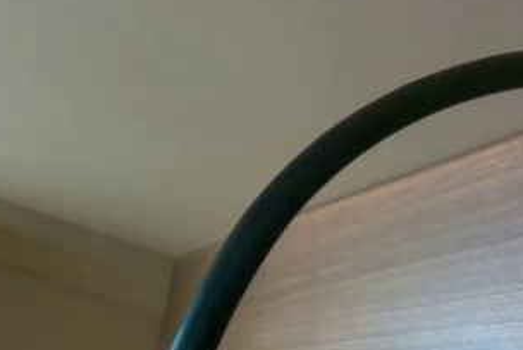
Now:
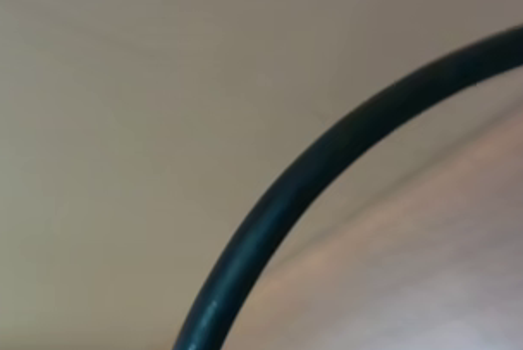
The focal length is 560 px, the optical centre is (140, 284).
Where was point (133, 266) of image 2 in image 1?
[259, 128]
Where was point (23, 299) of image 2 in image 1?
[116, 144]
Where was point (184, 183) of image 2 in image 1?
[378, 22]
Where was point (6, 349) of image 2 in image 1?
[77, 201]
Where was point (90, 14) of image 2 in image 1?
out of view
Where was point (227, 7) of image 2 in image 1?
out of view
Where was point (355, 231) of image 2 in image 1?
out of view
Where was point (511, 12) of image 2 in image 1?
out of view
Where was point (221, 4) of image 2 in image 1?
out of view
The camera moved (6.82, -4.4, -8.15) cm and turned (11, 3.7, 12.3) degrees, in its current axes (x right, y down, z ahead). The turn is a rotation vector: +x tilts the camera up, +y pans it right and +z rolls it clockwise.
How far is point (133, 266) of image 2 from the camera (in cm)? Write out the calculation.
In image 1: (259, 128)
Lens distortion: small
With the camera's turn undone = (259, 128) rotated by (-11, -3.7, -12.3) degrees = (195, 223)
Disparity in x = 195 - 133 = 62 px
Pixels from centre = 195 - 140 = 55 px
Depth = (focal length × move right - pixels from centre × move ahead) / disparity = (560 × 6.82 - 55 × (-8.15)) / 62 = (3819.2 - (-448.25)) / 62 = 4267.45 / 62 = 68.8 cm
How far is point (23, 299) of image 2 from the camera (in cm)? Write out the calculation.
In image 1: (116, 144)
Lens distortion: small
With the camera's turn undone = (116, 144) rotated by (-11, -3.7, -12.3) degrees = (64, 265)
Disparity in x = 64 - 23 = 41 px
Pixels from centre = 64 - 140 = -76 px
Depth = (focal length × move right - pixels from centre × move ahead) / disparity = (560 × 6.82 - (-76) × (-8.15)) / 41 = (3819.2 - 619.4) / 41 = 3199.8 / 41 = 78.0 cm
